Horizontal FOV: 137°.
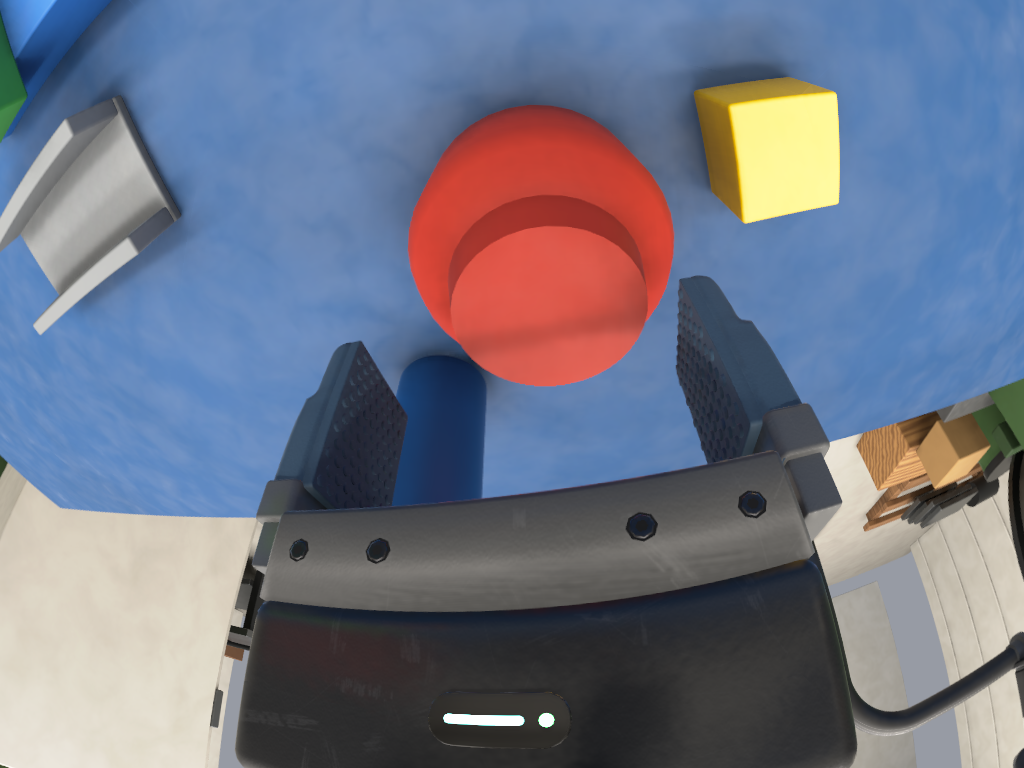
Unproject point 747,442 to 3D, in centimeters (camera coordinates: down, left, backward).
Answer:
(1.2, -4.8, -7.8)

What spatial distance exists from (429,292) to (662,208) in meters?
0.09

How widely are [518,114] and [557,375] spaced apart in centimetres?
10.6

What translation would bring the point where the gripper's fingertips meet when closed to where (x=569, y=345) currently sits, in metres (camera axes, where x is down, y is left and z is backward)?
(-0.005, -0.016, -0.018)

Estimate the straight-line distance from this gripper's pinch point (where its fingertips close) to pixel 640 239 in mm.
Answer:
59

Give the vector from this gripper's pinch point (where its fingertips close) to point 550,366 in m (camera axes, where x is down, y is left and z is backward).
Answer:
(0.002, -0.010, -0.025)

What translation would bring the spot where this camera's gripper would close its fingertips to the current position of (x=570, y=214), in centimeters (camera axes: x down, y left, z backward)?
(-4.2, -1.3, 1.0)

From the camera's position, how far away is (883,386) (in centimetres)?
29.6

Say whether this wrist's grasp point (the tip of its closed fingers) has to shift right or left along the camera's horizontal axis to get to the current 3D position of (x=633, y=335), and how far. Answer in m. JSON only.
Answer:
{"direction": "right", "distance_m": 0.038}

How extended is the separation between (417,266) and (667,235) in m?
0.10

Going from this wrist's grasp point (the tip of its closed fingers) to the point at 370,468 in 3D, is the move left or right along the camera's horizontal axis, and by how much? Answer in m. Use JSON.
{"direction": "left", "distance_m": 0.045}

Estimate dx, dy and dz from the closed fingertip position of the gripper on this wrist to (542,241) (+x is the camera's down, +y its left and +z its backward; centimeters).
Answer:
(-3.3, -0.5, 1.1)

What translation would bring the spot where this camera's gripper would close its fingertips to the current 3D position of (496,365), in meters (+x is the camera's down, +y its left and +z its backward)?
(0.002, 0.010, -0.025)

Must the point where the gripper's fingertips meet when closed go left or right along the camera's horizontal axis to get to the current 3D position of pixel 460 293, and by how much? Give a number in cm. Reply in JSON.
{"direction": "left", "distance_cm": 2.1}

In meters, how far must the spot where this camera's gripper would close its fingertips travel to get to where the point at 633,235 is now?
0.06

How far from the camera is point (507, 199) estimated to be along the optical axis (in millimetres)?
129

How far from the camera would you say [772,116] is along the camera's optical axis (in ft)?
0.41

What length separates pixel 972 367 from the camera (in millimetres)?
275

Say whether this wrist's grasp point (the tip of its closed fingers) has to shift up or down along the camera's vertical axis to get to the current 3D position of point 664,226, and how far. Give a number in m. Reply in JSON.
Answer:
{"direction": "up", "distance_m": 0.049}

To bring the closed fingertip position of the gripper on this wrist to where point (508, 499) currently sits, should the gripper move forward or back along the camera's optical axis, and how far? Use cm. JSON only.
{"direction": "back", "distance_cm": 6.3}
